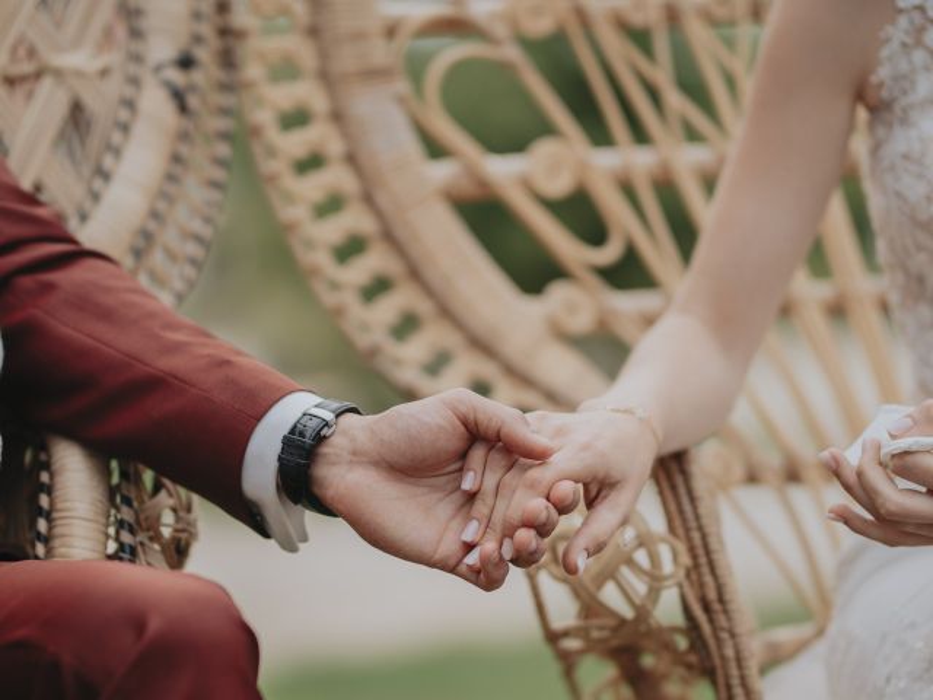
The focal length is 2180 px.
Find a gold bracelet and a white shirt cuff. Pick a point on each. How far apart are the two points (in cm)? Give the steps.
Gold bracelet: pixel (634, 414), depth ≈ 133.6 cm
White shirt cuff: pixel (268, 471), depth ≈ 127.7 cm
Difference in the image plane ≈ 22.1 cm
Depth difference = 133.6 − 127.7 = 5.9 cm
Distance = √(difference in the image plane² + depth difference²) = √(22.1² + 5.9²) = 22.9 cm
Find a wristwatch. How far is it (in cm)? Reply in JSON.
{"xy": [305, 451], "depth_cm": 126.5}
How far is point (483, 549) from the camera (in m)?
1.234
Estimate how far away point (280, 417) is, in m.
1.273
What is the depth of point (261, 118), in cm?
177.3
